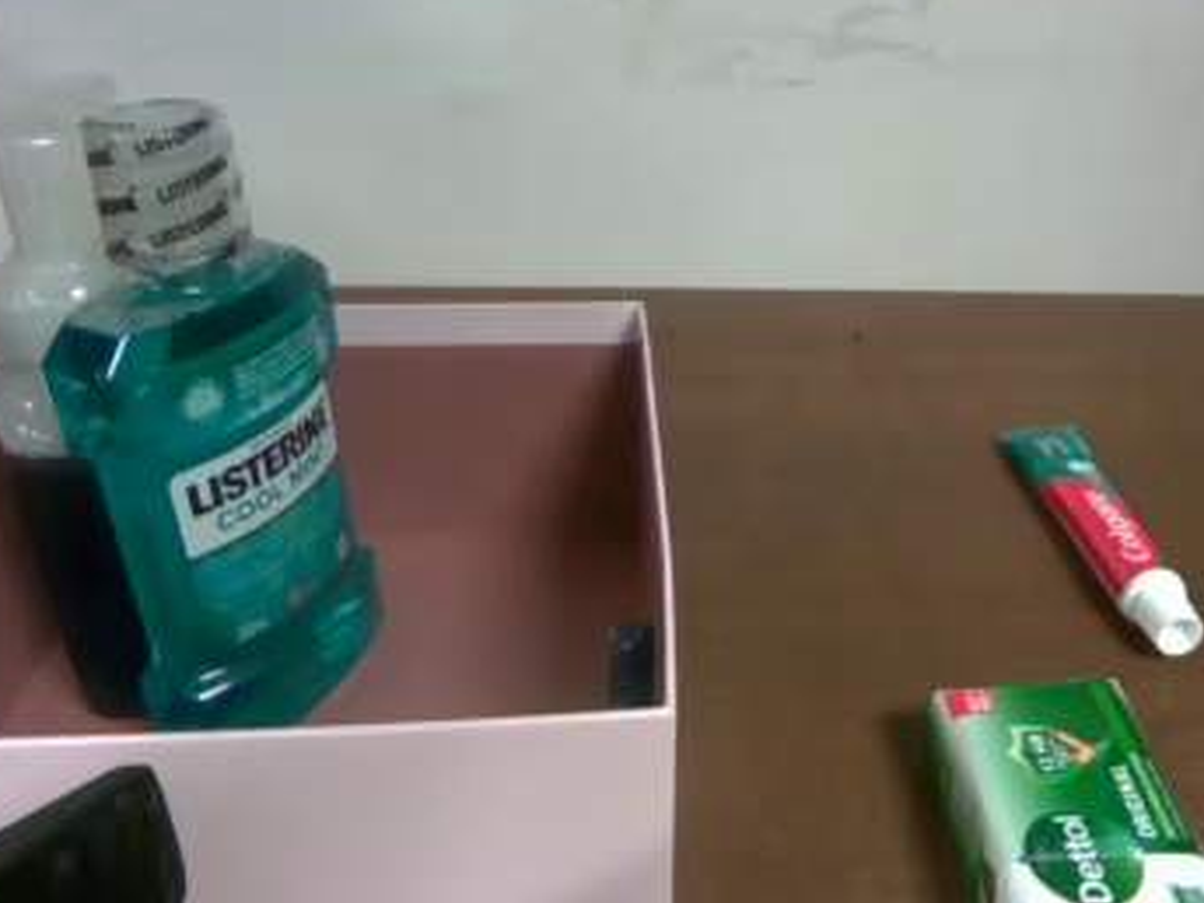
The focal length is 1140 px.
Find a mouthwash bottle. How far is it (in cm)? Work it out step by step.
Position in the image: (190, 358)
Endpoints: (67, 436), (330, 394)
Size in the image = √((330 − 67)² + (436 − 394)²) = 266 px
Physical size ≈ 6.3 cm
Distance = focal length × physical size ÷ size in the image = 1140 × 6.3 ÷ 266 = 27.0 cm
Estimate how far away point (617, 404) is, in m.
0.391
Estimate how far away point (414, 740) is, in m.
0.208
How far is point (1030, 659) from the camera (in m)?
0.372
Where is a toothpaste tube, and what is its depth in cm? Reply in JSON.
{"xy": [1048, 449], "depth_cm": 46.4}
